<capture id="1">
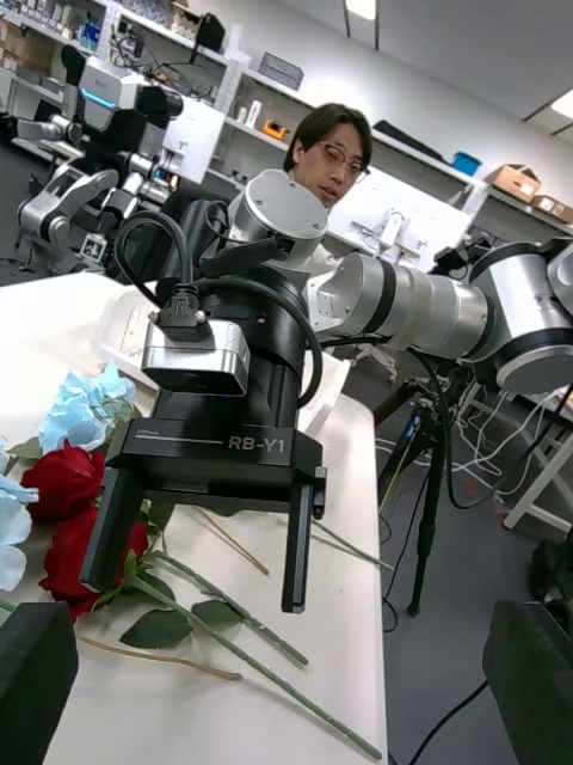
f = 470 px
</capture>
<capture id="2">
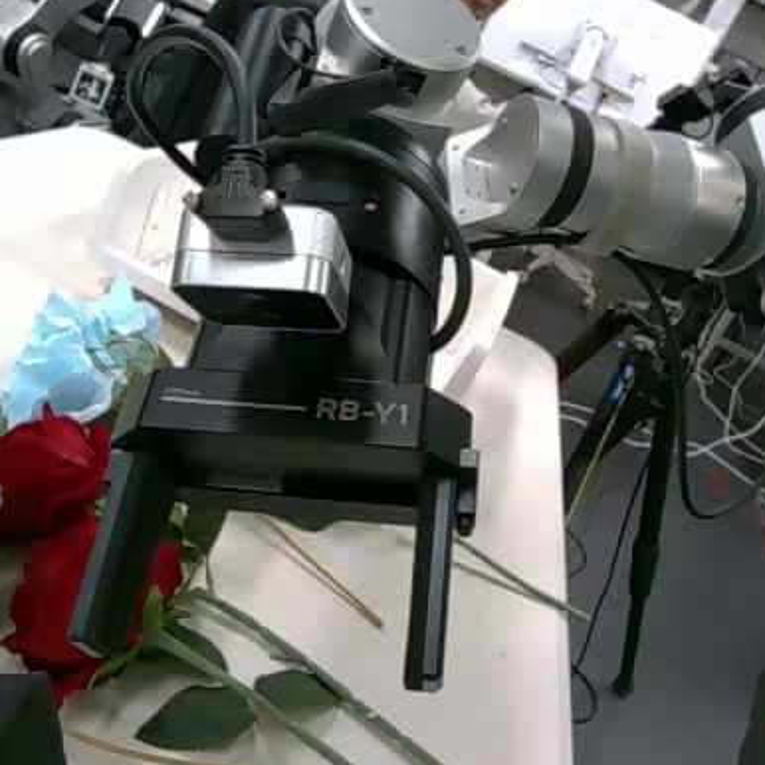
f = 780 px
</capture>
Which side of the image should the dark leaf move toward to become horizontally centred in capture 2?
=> right
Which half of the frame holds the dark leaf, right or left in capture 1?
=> left
